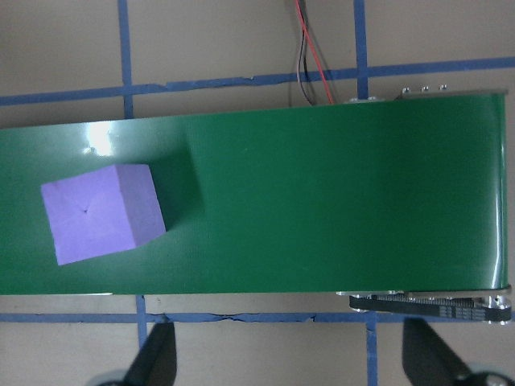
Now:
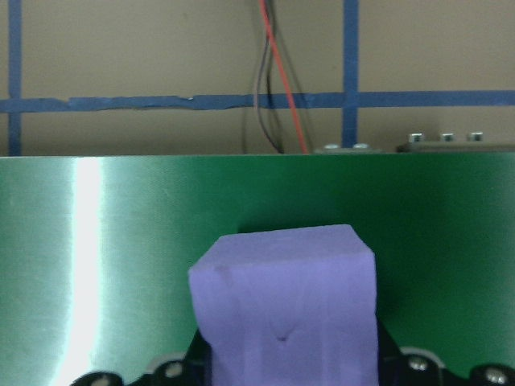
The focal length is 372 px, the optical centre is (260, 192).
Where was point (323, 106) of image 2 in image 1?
[344, 78]
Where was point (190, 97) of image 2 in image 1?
[251, 77]
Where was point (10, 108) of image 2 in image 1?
[125, 92]
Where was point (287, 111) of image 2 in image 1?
[319, 83]
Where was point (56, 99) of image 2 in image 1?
[157, 84]
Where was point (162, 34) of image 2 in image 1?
[230, 34]
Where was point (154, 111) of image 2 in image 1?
[227, 88]
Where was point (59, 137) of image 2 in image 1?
[160, 111]
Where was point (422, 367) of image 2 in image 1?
on the gripper
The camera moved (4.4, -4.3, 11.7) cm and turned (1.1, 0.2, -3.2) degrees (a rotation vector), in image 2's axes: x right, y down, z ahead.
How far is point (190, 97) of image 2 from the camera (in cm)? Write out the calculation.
Same point in image 1: (251, 77)
Lens distortion: small
Without the rotation = (251, 77) rotated by (-1.1, -0.2, 3.2) degrees = (256, 84)
Shift in x = 256 - 190 = 66 px
Pixels from centre = 256 - 260 = -4 px
Depth = (focal length * move right - pixels from centre * move ahead) / shift = (372 * 4.4 - (-4) * 11.7) / 66 = (1636.8 - (-46.8)) / 66 = 1683.6 / 66 = 25.5 cm
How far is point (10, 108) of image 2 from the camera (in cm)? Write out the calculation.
Same point in image 1: (125, 92)
Lens distortion: small
Without the rotation = (125, 92) rotated by (-1.1, -0.2, 3.2) degrees = (130, 92)
Shift in x = 130 - 10 = 120 px
Pixels from centre = 130 - 260 = -130 px
Depth = (focal length * move right - pixels from centre * move ahead) / shift = (372 * 4.4 - (-130) * 11.7) / 120 = (1636.8 - (-1521)) / 120 = 3157.8 / 120 = 26.3 cm
